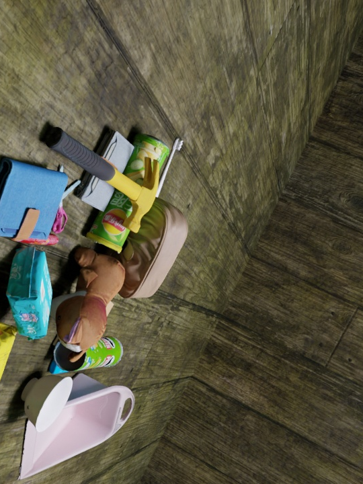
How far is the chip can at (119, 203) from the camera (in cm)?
113.7
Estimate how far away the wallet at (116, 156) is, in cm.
106.0
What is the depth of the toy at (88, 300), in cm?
112.0
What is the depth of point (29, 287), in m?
0.93
